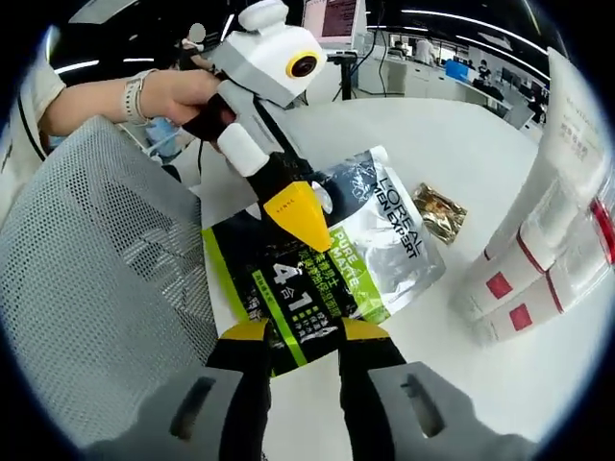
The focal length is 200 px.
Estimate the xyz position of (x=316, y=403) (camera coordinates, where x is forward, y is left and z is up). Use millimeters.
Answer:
(91, -7, -106)

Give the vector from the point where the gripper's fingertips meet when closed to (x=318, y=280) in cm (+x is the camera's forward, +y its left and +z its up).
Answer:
(0.2, 0.3, 2.3)

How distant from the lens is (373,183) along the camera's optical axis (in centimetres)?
14.2

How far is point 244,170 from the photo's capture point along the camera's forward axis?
4.39 inches

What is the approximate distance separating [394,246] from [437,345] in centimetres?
8.1

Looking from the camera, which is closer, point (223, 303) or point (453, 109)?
point (223, 303)

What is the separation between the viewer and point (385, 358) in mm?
62

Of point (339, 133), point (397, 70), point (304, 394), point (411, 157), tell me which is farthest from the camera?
point (397, 70)

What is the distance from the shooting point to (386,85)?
2.533 m

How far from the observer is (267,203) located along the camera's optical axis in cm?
11.8

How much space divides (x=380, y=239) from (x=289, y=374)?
10.9cm

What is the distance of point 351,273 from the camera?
0.129 meters

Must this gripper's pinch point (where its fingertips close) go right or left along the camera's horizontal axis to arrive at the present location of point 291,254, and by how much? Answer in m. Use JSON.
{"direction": "left", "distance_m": 0.020}

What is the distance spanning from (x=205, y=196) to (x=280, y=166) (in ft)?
0.514

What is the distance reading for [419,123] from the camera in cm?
32.5

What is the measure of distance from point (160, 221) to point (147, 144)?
50.86 inches

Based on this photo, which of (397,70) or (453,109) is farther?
(397,70)

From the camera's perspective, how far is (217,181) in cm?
24.1

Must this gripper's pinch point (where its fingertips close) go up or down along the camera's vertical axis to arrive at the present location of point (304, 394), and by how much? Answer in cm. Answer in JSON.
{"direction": "down", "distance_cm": 4.6}

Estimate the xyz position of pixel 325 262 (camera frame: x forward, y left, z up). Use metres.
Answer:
(0.132, -0.013, -0.021)

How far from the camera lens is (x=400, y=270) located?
13.0 centimetres

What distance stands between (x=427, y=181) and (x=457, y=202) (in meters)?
0.046

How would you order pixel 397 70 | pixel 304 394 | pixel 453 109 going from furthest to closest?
pixel 397 70
pixel 453 109
pixel 304 394

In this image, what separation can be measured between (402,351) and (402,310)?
0.030 metres

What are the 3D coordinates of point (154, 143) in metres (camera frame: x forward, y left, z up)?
(0.951, 0.971, 0.563)

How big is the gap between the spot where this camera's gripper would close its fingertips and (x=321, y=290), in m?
0.016

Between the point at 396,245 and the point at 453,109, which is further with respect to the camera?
the point at 453,109
